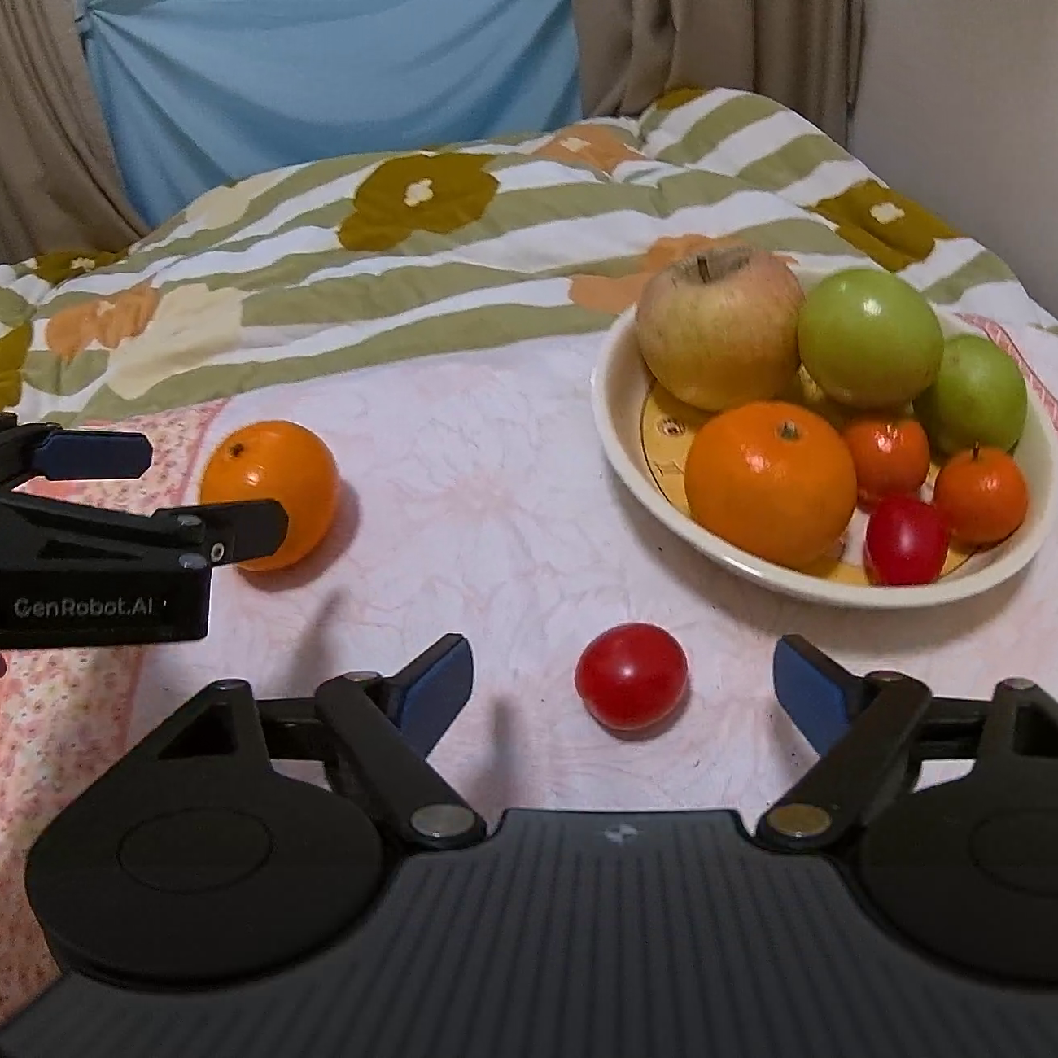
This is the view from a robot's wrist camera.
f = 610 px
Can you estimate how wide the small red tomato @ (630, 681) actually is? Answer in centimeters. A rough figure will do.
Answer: 3 cm
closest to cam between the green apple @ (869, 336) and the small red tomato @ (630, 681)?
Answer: the small red tomato
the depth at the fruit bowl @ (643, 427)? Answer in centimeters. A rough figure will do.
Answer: 25 cm
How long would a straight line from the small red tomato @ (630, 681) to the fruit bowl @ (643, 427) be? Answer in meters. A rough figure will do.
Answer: 0.12 m
